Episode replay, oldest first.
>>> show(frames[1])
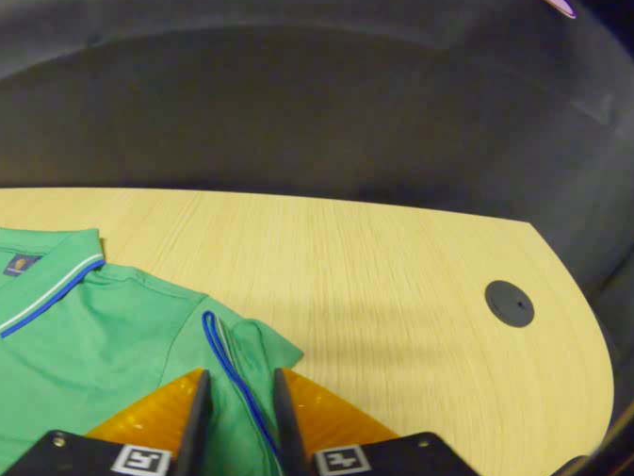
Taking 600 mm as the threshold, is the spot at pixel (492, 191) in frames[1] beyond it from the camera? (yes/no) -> no
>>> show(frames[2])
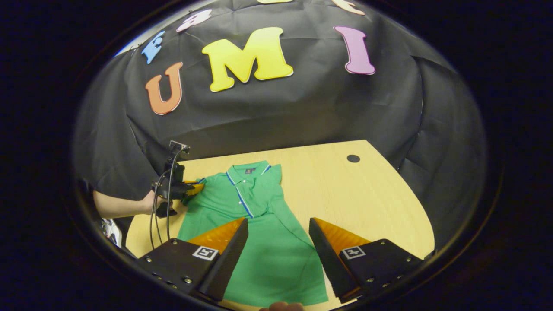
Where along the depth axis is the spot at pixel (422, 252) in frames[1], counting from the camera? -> ~241 mm
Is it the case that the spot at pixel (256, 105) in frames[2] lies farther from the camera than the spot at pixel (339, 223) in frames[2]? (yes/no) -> yes
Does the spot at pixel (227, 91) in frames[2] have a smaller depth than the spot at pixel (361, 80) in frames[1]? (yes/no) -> no
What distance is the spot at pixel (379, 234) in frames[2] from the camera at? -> ~210 mm
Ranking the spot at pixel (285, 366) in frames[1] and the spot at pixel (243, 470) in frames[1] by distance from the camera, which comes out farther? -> the spot at pixel (285, 366) in frames[1]
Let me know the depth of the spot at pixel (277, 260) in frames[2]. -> ~218 mm
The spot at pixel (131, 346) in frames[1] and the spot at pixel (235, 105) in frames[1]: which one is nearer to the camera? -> the spot at pixel (131, 346) in frames[1]
